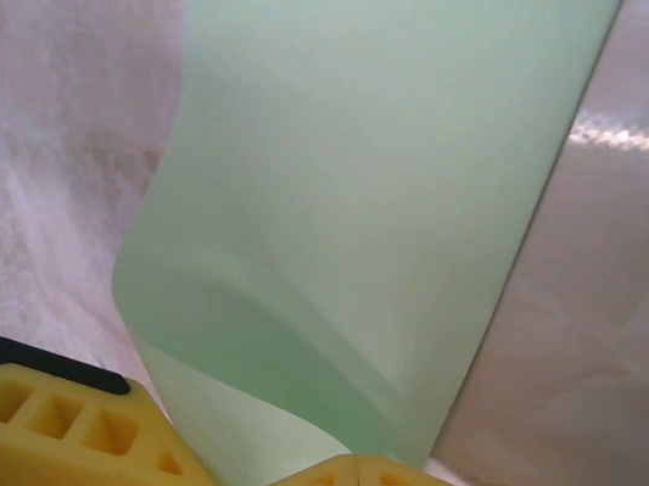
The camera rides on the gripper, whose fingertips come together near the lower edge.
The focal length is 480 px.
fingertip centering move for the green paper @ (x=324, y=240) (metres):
left 0.008 / up 0.039
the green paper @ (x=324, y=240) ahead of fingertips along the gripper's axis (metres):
0.027
